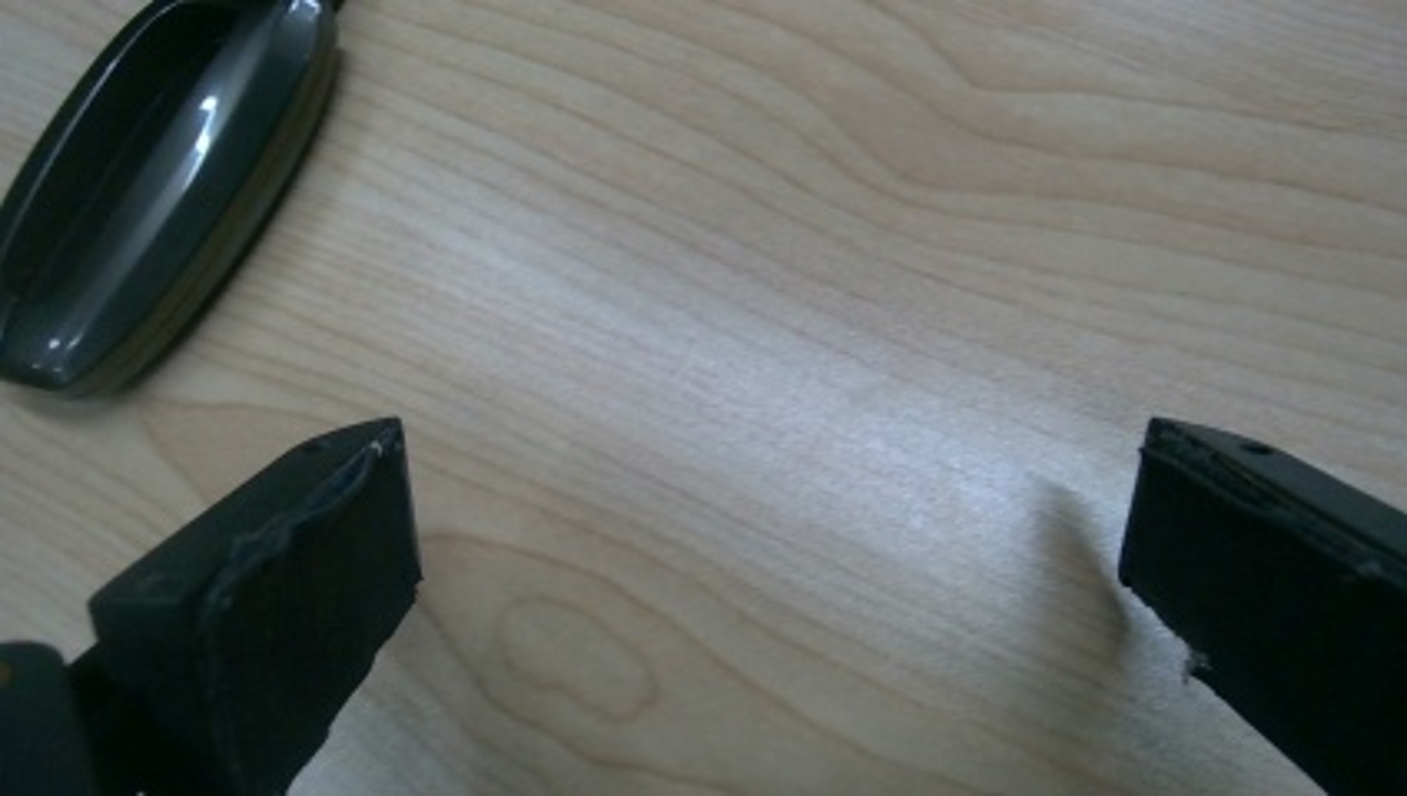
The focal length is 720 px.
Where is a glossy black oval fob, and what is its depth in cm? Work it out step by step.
Location: (157, 170)
Edge pixels: (55, 116), (246, 243)
Size in the image = sqrt((246 - 55)**2 + (243 - 116)**2) = 229 px
True size ~ 3.8 cm
Distance = focal length * true size / size in the image = 720 * 3.8 / 229 = 11.9 cm
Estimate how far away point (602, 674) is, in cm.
10.3
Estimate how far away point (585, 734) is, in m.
0.10
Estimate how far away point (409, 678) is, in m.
0.10
